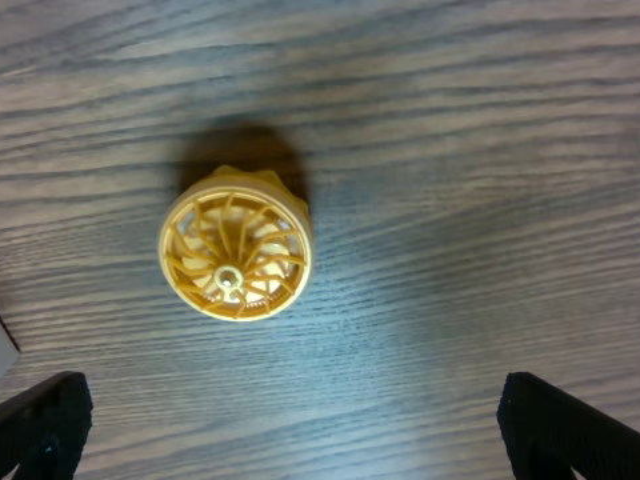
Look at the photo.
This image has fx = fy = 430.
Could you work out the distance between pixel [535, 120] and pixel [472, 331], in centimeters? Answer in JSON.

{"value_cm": 8.7}

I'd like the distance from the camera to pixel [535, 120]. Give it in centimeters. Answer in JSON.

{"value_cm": 14.9}

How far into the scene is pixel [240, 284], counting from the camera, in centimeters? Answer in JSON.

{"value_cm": 13.0}

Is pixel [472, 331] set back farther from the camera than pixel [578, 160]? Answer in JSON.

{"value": true}

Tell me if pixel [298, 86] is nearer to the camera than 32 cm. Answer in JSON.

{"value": true}

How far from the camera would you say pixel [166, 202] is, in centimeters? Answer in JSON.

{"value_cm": 15.6}

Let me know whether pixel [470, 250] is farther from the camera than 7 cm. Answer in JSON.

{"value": true}

